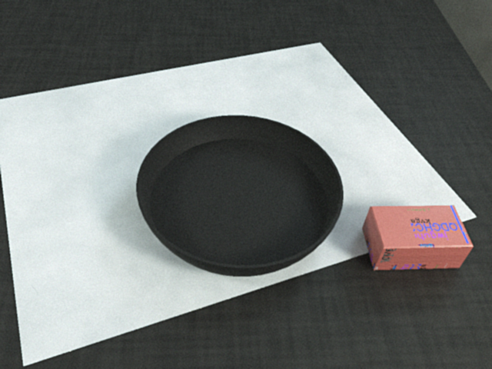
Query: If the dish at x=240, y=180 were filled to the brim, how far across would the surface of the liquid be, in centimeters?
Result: 14
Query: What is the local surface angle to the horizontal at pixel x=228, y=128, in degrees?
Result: 70
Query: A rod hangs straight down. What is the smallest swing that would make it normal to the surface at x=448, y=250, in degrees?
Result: 88
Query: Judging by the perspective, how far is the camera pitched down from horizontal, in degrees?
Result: 47
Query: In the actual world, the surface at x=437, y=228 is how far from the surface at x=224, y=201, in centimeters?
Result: 15
